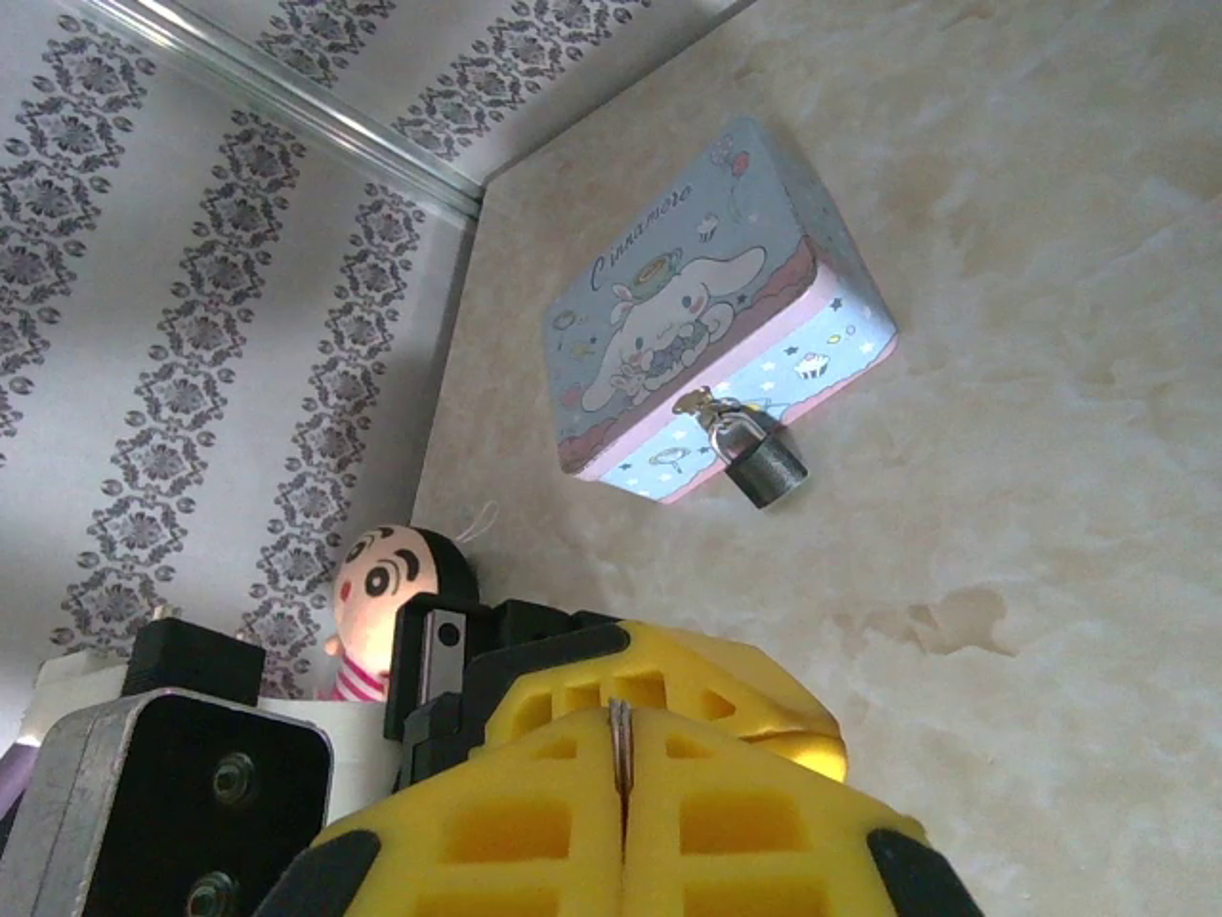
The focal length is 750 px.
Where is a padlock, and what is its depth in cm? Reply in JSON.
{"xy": [766, 469], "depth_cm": 37.4}
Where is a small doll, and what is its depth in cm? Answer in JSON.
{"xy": [392, 564], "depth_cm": 52.5}
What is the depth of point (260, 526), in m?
0.681
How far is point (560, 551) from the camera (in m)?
0.517
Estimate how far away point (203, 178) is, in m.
0.672
